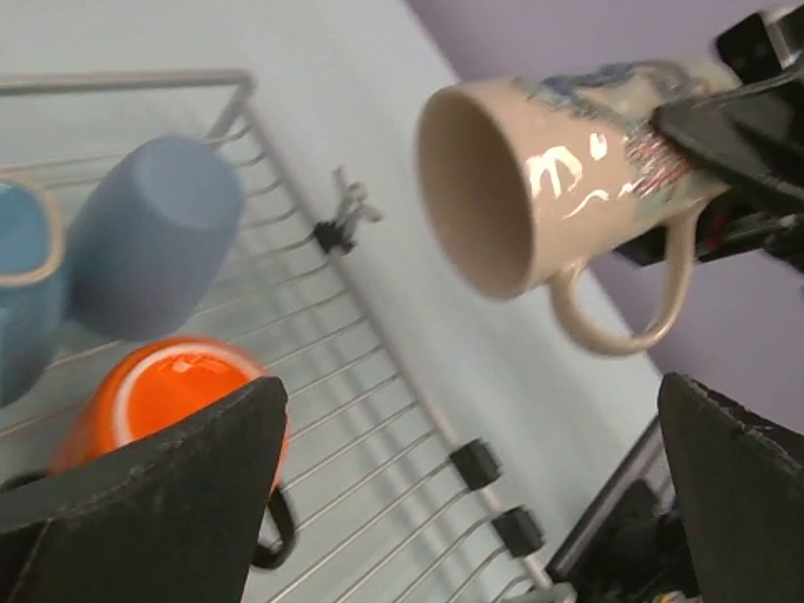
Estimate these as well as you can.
> In the approach direction, what's the distance between the fingertips and the smooth blue cup at <149, 239>?
[1] 135 mm [2] 67 mm
1
> Which one is closer to the fingertips here, the beige cup at <547, 172> or the light blue cup at <0, 244>?
[1] the beige cup [2] the light blue cup
1
> Distance from the jaw tips to the orange mug at <173, 378> along the approach axis?
[1] 161 mm [2] 341 mm [3] 76 mm
3
> Would you say the orange mug at <173, 378> is left or right of the gripper?
[1] left [2] right
1
> does the gripper need to shift left to line up with the smooth blue cup at <149, 239>
[1] No [2] Yes
2
